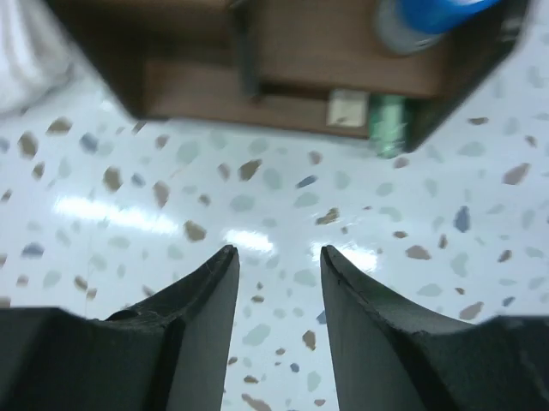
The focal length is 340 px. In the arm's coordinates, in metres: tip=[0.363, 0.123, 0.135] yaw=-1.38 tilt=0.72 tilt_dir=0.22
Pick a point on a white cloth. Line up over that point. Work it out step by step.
White cloth: at (35, 50)
Going straight down, the gripper lands at: (284, 209)
Offset right in the image ≈ -0.165 m
Offset up in the image ≈ 0.112 m
Image right, in the arm's axes = (cos(yaw), sin(yaw)) = (cos(-1.38), sin(-1.38)) = (0.190, -0.982)
Image up, in the arm's axes = (-sin(yaw), cos(yaw)) = (0.982, 0.190)
Move = offset right × image right + offset up × image up = -0.165 × (0.190, -0.982) + 0.112 × (0.982, 0.190) = (0.079, 0.183) m
Goal = tip + move = (0.363, 0.123) + (0.079, 0.183) = (0.442, 0.306) m
Distance to move = √(0.079² + 0.183²) = 0.199 m
Lined up already (within 0.02 m)? 0.199 ≥ 0.02, so no
